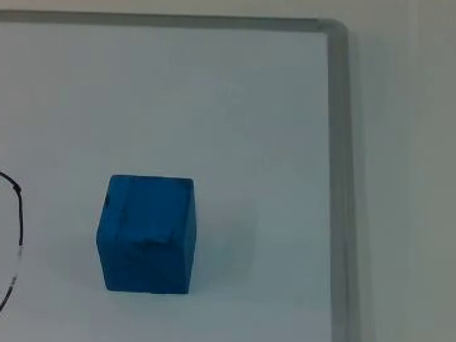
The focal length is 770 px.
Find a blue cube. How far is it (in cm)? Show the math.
Position in the image: (147, 232)
Endpoints: (143, 291), (149, 176)
Size in pixels = √((149 − 143)² + (291 − 176)²) = 115 px
True size ≈ 6.8 cm
Distance from the camera = focal length × true size ÷ size in pixels = 770 × 6.8 ÷ 115 = 45.5 cm
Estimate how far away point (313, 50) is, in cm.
61.4
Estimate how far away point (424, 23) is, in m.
0.65
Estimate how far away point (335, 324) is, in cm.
45.1
